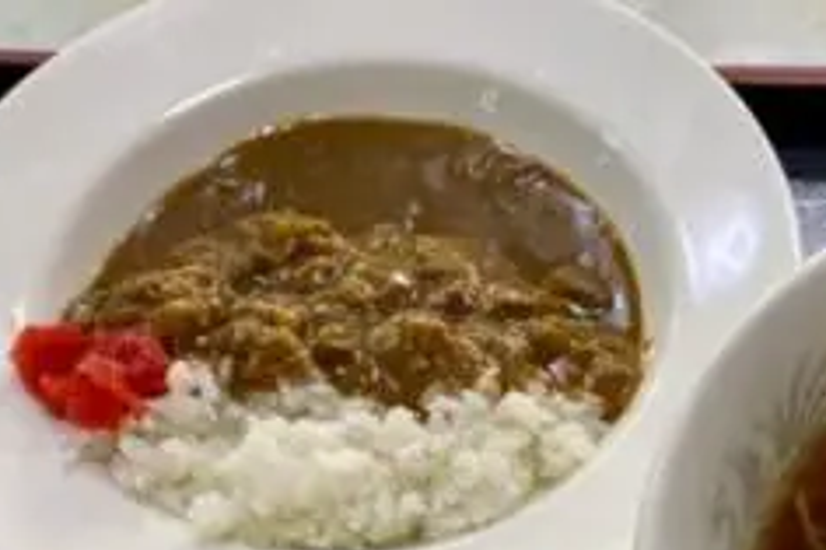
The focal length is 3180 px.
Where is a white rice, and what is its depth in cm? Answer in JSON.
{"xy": [344, 460], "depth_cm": 71.0}
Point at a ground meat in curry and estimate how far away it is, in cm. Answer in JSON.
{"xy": [383, 275], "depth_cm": 75.7}
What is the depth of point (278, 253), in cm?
76.3
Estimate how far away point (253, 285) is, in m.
0.760
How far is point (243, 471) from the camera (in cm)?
70.6
